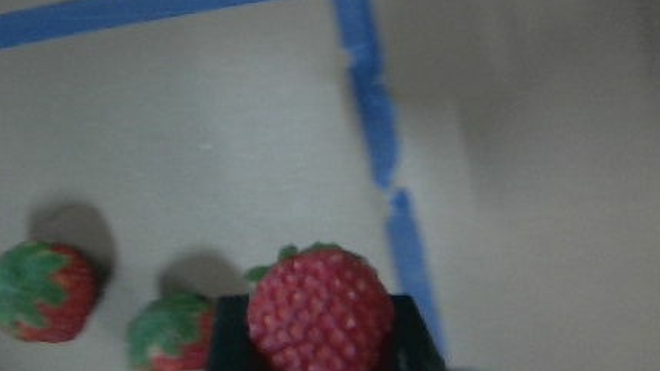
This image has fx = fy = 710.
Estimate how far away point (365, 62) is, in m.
0.186
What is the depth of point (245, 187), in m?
0.209
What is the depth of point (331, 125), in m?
0.195
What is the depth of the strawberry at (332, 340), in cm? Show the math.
True size ≈ 2.5 cm
Edges: (251, 340), (390, 340)
Size in the image = 390 - 251 = 139 px
Depth = focal length · true size / size in the image = 710 · 2.5 / 139 = 12.8 cm
